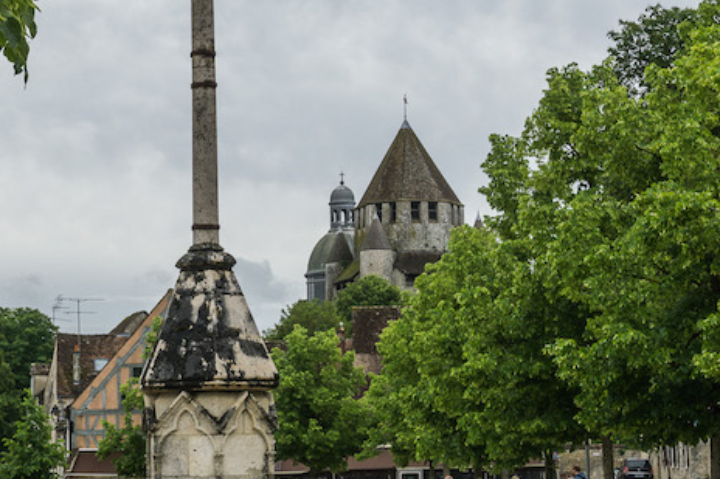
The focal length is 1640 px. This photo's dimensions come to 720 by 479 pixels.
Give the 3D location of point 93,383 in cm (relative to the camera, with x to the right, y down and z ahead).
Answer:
(-1001, 545, 6125)

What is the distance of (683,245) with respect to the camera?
16752 mm

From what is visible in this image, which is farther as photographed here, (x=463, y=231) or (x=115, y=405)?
(x=115, y=405)

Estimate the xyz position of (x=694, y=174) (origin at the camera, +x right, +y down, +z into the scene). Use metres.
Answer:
(3.75, -0.74, 18.88)

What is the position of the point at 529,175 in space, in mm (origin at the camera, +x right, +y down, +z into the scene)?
(2782, -1055, 27350)

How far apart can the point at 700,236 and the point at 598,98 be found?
22.5ft

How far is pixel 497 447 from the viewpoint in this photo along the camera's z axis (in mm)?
26498

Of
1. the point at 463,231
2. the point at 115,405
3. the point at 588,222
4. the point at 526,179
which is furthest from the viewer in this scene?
the point at 115,405

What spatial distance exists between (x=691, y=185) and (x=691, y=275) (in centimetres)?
193

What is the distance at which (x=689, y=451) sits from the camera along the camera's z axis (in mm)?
63416

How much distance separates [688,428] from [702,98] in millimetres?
3587

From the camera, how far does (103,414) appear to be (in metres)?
61.8

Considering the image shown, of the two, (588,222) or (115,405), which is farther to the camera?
(115,405)

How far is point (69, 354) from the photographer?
247ft

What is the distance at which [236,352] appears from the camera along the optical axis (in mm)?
16491

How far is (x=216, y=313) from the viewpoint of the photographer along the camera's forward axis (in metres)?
16.7

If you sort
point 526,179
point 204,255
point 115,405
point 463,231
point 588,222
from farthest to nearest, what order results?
point 115,405, point 463,231, point 526,179, point 588,222, point 204,255

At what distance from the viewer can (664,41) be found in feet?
164

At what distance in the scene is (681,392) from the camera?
18.1 meters

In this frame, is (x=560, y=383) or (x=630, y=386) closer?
(x=630, y=386)

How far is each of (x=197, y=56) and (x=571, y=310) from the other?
315 inches

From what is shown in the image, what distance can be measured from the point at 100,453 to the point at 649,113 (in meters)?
29.2

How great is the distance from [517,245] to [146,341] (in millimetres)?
30795
